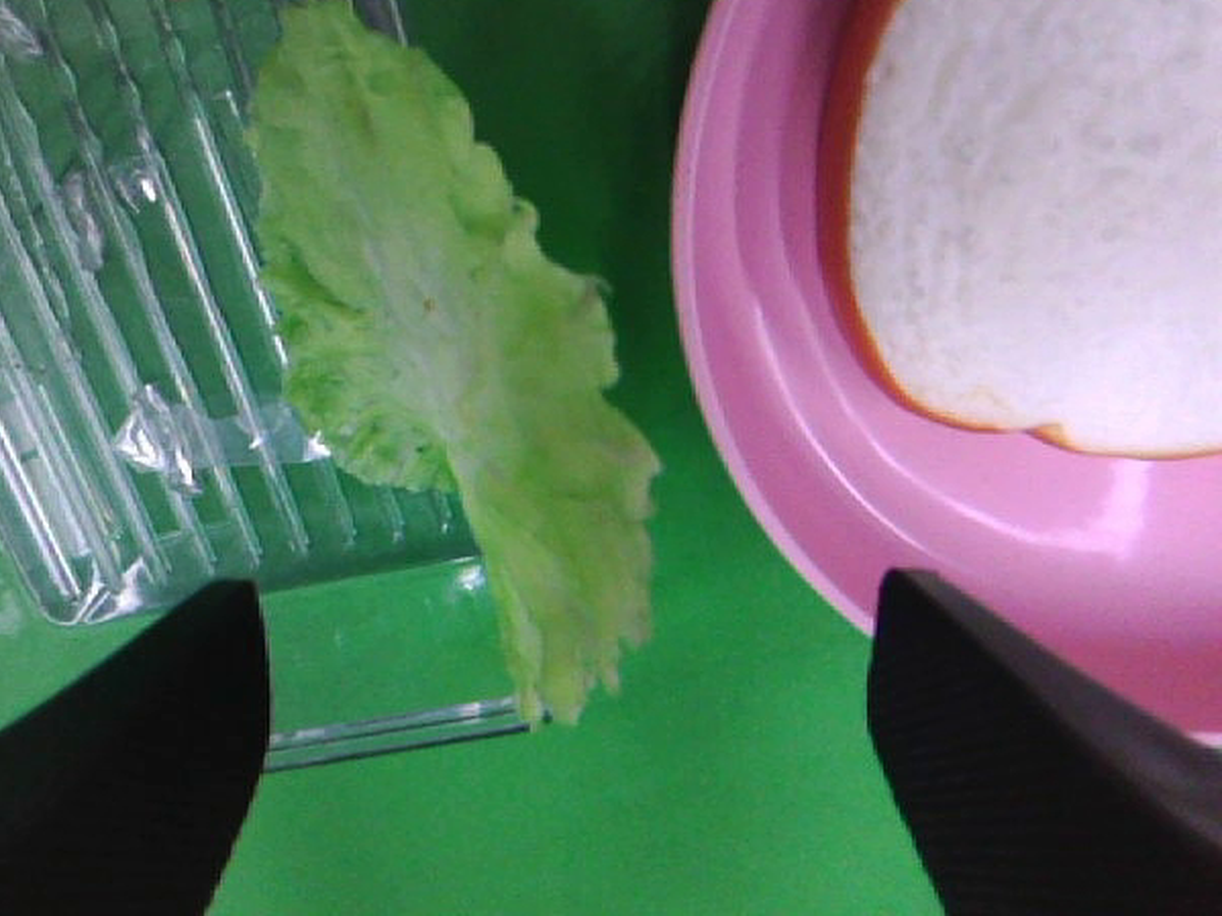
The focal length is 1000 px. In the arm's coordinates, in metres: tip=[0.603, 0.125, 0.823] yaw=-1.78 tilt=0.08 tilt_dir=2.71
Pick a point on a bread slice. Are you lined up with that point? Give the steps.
Bread slice: at (1021, 156)
Going straight down, the gripper lands at: (564, 587)
Error right in the picture ≈ 0.072 m
Error up in the picture ≈ 0.046 m
Picture right, in the arm's axes = (cos(yaw), sin(yaw)) = (cos(-1.78), sin(-1.78)) = (-0.208, -0.978)
Picture up, in the arm's axes = (-sin(yaw), cos(yaw)) = (0.978, -0.208)
Move = error right * picture right + error up * picture up = 0.072 * (-0.208, -0.978) + 0.046 * (0.978, -0.208) = (0.030, -0.080) m
Goal = tip + move = (0.603, 0.125) + (0.030, -0.080) = (0.633, 0.045) m
Distance to move = sqrt(0.030^2 + (-0.080)^2) = 0.085 m
Lined up (within 0.02 m)? 0.085 >= 0.02, so no
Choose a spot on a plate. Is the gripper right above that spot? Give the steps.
Plate: at (1088, 549)
Going straight down, the gripper lands at: (564, 587)
Error right in the picture ≈ 0.107 m
Error up in the picture ≈ -0.035 m, ignoring height (the point only appears above the landing spot because of the viewpoint)
Picture right, in the arm's axes = (cos(yaw), sin(yaw)) = (cos(-1.78), sin(-1.78)) = (-0.208, -0.978)
Picture up, in the arm's axes = (-sin(yaw), cos(yaw)) = (0.978, -0.208)
Move = error right * picture right + error up * picture up = 0.107 * (-0.208, -0.978) + (-0.035) * (0.978, -0.208) = (-0.056, -0.097) m
Goal = tip + move = (0.603, 0.125) + (-0.056, -0.097) = (0.547, 0.028) m
Distance to move = sqrt((-0.056)^2 + (-0.097)^2) = 0.112 m
Lined up (within 0.02 m)? 0.112 >= 0.02, so no
